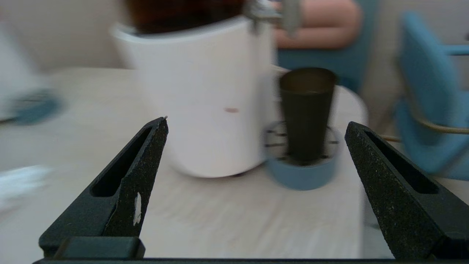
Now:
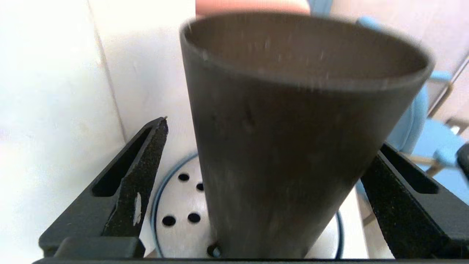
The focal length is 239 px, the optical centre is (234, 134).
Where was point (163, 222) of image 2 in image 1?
[266, 149]
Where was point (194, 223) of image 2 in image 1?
[279, 149]
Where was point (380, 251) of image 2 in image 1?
hidden
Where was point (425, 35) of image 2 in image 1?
out of view
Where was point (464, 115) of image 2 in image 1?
out of view
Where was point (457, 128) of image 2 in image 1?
out of view
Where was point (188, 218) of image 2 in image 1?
[276, 148]
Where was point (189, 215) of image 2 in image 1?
[277, 147]
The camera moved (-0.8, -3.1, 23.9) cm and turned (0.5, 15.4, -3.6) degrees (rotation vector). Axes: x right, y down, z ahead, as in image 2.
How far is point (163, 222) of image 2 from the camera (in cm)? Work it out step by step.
Same point in image 1: (266, 149)
Lens distortion: small
Without the rotation = (266, 149) rotated by (-0.5, -15.4, 3.6) degrees = (200, 151)
Disparity in y = 151 − 222 = -71 px
Pixels from centre = 151 − 134 = 17 px
Depth = (focal length × move down − pixels from centre × move ahead) ÷ disparity = (239 × (-3.1) − 17 × 23.9) ÷ (-71) = (-740.9 − 406.3) ÷ (-71) = -1147.2 ÷ (-71) = 16.2 cm
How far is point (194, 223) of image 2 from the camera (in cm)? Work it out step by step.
Same point in image 1: (279, 149)
Lens distortion: small
Without the rotation = (279, 149) rotated by (-0.5, -15.4, 3.6) degrees = (213, 152)
Disparity in y = 152 − 223 = -71 px
Pixels from centre = 152 − 134 = 18 px
Depth = (focal length × move down − pixels from centre × move ahead) ÷ disparity = (239 × (-3.1) − 18 × 23.9) ÷ (-71) = (-740.9 − 430.2) ÷ (-71) = -1171.1 ÷ (-71) = 16.5 cm
